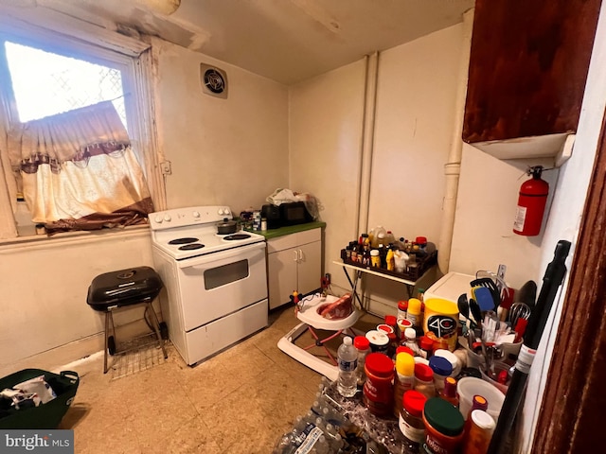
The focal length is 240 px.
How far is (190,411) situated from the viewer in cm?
139

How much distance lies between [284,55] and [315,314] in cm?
216

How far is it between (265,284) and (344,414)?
4.73 feet

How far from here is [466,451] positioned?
55 cm

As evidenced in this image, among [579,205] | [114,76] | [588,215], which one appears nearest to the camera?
[588,215]

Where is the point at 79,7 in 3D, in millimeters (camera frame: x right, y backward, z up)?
(-1344, -1456, 1321)

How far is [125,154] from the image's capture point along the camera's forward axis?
1.82 meters

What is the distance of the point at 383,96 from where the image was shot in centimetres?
209

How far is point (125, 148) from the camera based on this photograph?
1824mm

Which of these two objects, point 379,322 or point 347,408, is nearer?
point 347,408

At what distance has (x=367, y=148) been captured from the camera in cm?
222

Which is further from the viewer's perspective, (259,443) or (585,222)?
(259,443)

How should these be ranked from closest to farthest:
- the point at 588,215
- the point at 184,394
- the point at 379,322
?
1. the point at 588,215
2. the point at 184,394
3. the point at 379,322

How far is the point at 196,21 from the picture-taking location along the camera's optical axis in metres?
1.64

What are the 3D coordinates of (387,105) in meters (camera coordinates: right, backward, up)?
(0.73, -2.08, 1.04)

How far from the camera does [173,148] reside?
6.67 feet

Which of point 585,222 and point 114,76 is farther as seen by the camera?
point 114,76

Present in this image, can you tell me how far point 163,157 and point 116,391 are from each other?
5.47ft

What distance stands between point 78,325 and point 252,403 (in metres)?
1.39

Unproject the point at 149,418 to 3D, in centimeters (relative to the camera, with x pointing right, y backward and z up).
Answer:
(-86, -135, -107)

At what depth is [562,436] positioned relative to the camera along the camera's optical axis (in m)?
0.31

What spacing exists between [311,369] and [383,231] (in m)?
1.22

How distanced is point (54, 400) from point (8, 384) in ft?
1.27
